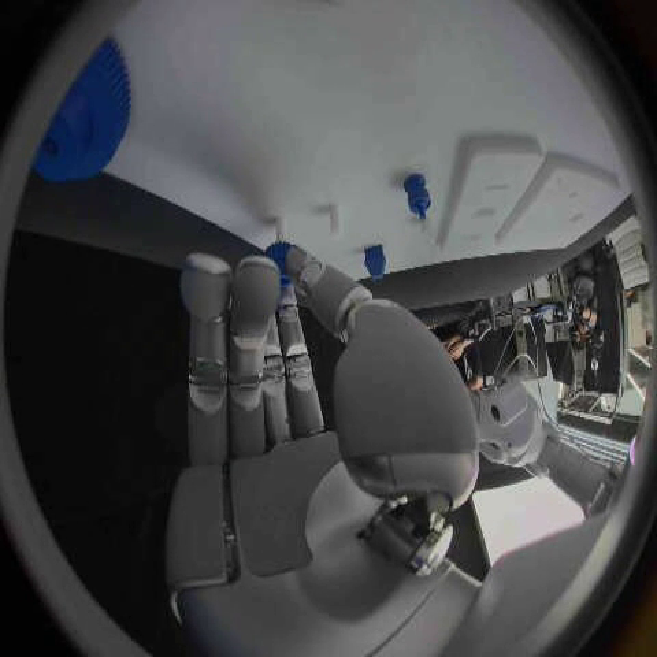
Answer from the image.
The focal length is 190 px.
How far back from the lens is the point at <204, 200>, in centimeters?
Depth: 9.1 cm.
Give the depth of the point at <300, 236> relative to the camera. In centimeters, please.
Roughly 14.8 cm.
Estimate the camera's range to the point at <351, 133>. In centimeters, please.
6.7 cm or so.
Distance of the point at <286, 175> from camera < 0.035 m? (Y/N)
N
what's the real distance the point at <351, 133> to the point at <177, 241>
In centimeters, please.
It comes to 16.2 cm.
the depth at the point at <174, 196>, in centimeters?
Depth: 7.9 cm.
